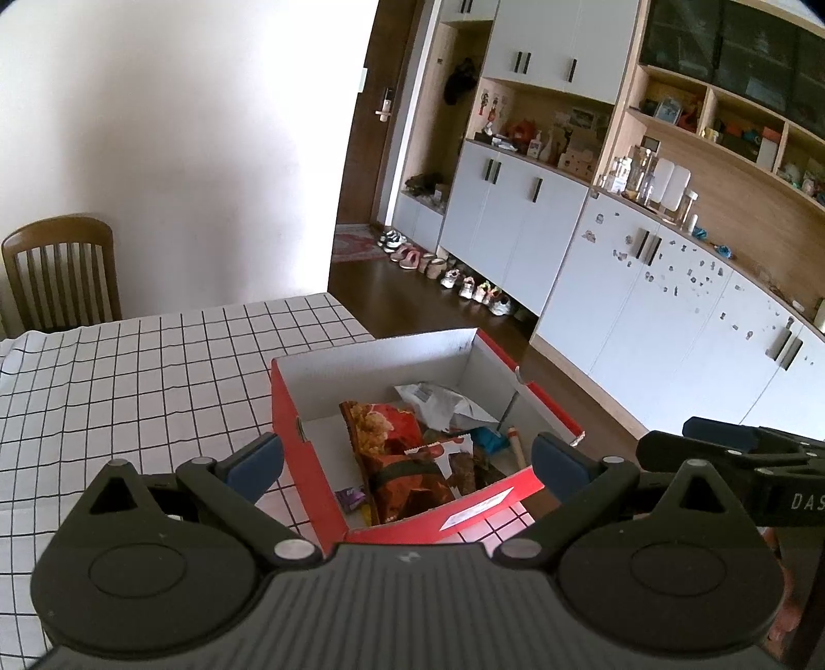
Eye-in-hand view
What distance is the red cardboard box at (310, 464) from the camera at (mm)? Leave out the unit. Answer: 313
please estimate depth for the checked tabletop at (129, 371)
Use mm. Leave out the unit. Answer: 444
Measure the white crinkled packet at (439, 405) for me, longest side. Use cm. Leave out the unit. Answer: 11.8
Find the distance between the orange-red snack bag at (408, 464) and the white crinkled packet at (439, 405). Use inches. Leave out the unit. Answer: 6.5
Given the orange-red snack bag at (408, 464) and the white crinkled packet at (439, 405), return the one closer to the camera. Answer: orange-red snack bag
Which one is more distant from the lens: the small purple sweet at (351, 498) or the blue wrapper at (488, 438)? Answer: blue wrapper
